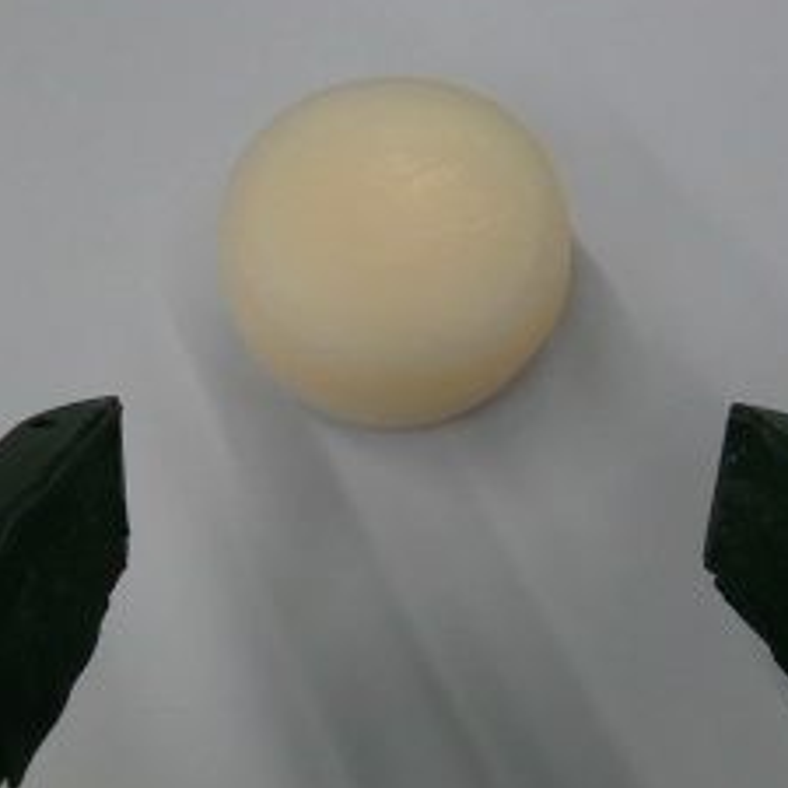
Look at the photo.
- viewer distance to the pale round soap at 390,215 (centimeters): 12.8
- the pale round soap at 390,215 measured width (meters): 0.061
